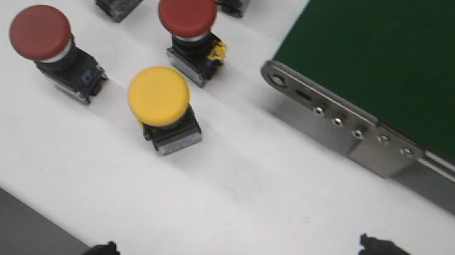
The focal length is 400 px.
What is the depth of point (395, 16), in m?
0.268
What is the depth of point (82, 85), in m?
0.301
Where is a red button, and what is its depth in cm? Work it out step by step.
Location: (40, 30)
Opposite edges: (12, 46), (67, 19)
Apparent span = √((67 − 12)² + (46 − 19)²) = 61 px
Real span ≈ 3.7 cm
Depth = focal length × real span ÷ apparent span = 400 × 3.7 ÷ 61 = 24.3 cm
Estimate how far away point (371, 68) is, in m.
0.259
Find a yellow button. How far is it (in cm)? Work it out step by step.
Location: (159, 90)
Opposite edges: (128, 96), (189, 96)
Apparent span = 189 − 128 = 61 px
Real span ≈ 3.7 cm
Depth = focal length × real span ÷ apparent span = 400 × 3.7 ÷ 61 = 24.3 cm
